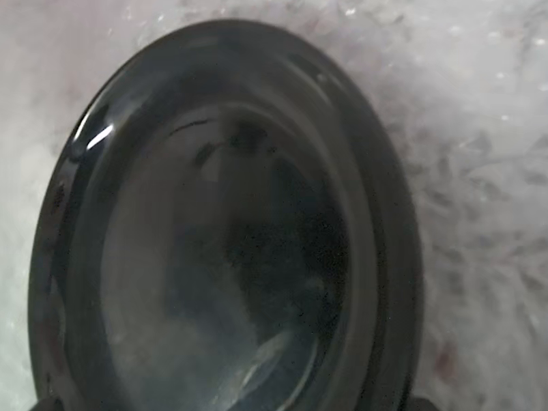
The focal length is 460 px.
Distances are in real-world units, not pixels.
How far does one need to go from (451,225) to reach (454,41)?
0.154 ft

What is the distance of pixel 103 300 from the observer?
6.56 inches

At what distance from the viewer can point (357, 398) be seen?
11.8cm

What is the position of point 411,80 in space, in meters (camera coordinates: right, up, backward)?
(0.039, 0.034, -0.133)

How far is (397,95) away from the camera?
0.134 metres

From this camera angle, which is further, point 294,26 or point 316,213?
point 294,26

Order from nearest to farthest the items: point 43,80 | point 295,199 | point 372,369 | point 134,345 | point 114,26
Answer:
point 372,369, point 295,199, point 134,345, point 114,26, point 43,80

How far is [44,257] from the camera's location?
17.0 cm

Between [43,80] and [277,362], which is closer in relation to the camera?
[277,362]

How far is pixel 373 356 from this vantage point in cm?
11.7

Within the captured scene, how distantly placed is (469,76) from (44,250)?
6.10 inches

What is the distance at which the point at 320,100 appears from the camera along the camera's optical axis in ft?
0.412

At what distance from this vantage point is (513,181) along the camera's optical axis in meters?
0.117

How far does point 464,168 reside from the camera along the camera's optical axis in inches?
4.83

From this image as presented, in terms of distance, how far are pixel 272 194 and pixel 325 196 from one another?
19mm

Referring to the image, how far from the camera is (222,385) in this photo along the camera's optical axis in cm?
14.1

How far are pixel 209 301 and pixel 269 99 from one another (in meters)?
0.062

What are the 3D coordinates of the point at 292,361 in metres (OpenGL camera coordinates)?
(0.004, -0.040, -0.132)

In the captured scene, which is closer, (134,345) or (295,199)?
(295,199)

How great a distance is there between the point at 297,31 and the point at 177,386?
0.379ft

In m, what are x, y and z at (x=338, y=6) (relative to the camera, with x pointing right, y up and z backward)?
(0.021, 0.061, -0.147)

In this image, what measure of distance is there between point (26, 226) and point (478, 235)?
0.677ft

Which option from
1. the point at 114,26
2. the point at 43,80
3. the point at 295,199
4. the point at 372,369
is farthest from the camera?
the point at 43,80
